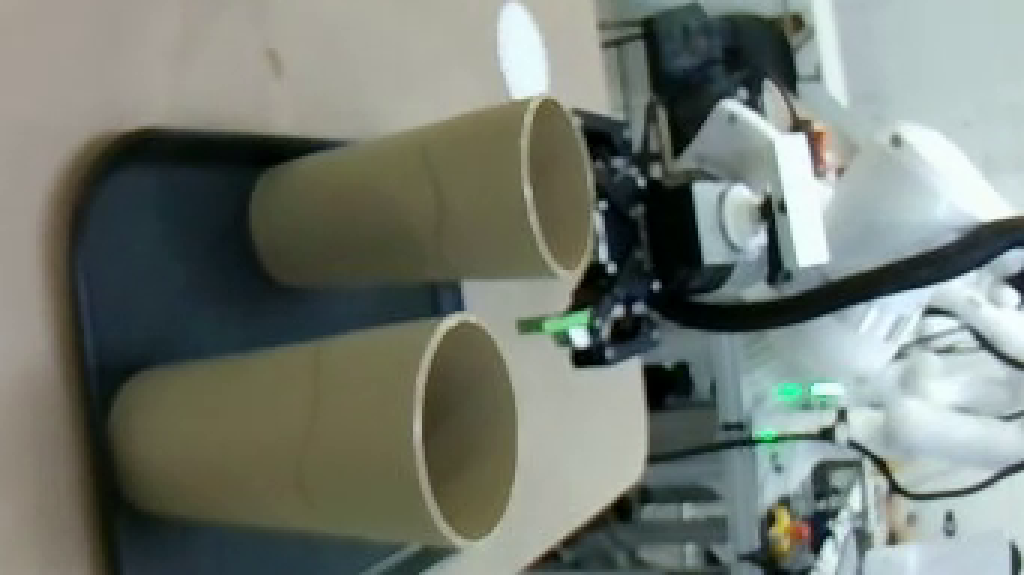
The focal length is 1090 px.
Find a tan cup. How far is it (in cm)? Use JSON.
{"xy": [375, 435], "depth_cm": 36.5}
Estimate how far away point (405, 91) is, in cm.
70.9
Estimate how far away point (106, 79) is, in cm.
47.2
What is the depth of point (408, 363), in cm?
36.8
